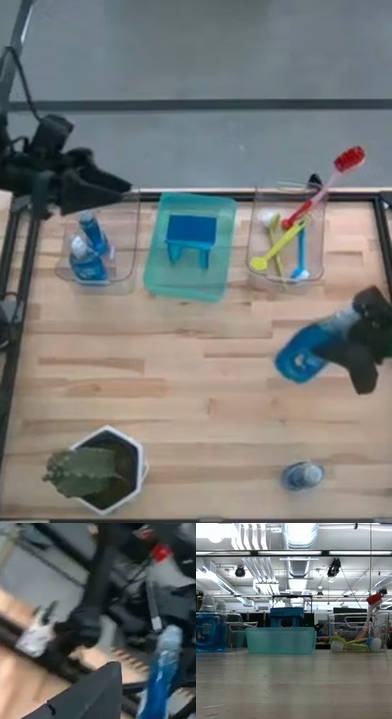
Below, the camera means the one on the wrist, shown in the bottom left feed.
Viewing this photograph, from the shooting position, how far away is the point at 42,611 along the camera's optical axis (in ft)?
3.002

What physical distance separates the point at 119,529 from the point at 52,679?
36.7 cm

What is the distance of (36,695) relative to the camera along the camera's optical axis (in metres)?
0.736

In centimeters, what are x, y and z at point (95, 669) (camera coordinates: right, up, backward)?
(-0.4, -12.3, -87.6)

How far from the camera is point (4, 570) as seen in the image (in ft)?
8.540

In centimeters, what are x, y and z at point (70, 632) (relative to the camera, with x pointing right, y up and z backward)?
(-5.5, -2.4, -75.2)

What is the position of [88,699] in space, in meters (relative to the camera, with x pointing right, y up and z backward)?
(-0.002, -0.018, -0.080)

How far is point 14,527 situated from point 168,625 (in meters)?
0.805

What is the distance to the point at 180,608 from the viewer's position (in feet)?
1.595

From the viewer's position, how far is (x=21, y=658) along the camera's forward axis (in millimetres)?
788

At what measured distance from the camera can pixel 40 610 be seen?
0.917 meters

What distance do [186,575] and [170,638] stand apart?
12.8 cm

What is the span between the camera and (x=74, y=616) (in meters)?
0.747

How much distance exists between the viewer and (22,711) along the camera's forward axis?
0.690 meters

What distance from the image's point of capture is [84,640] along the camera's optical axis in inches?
29.83

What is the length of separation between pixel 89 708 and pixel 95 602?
677 mm

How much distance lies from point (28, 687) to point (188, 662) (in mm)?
379
